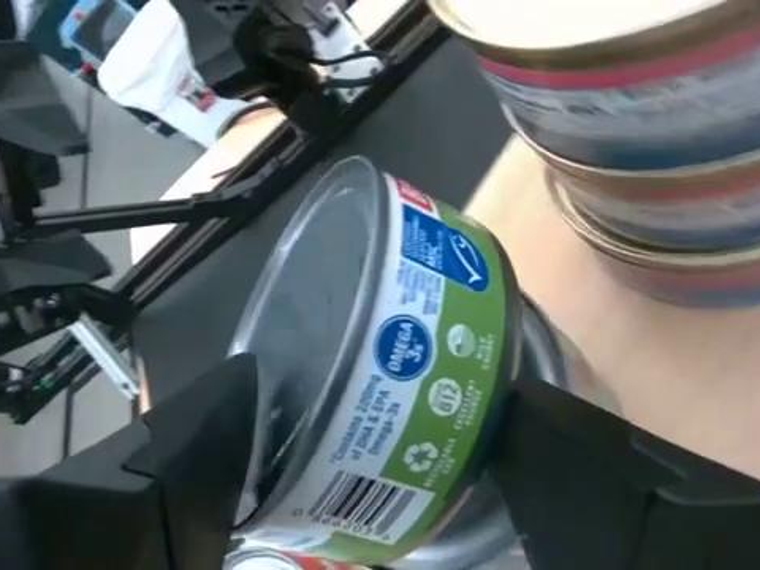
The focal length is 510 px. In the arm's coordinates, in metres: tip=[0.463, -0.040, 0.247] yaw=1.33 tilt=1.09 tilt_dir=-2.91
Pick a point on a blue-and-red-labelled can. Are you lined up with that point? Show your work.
Blue-and-red-labelled can: pixel (664, 84)
Going straight down, the gripper lands at: (372, 375)
Offset right in the image ≈ 0.066 m
Offset up in the image ≈ 0.025 m
Image right, in the arm's axes = (cos(yaw), sin(yaw)) = (cos(1.33), sin(1.33)) = (0.238, 0.971)
Image up, in the arm's axes = (-sin(yaw), cos(yaw)) = (-0.971, 0.238)
Move = offset right * image right + offset up * image up = 0.066 * (0.238, 0.971) + 0.025 * (-0.971, 0.238) = (-0.009, 0.070) m
Target = tip + move = (0.463, -0.040) + (-0.009, 0.070) = (0.454, 0.030) m
Distance to move = sqrt((-0.009)^2 + 0.070^2) = 0.071 m
Lined up (within 0.02 m)? 0.071 >= 0.02, so no
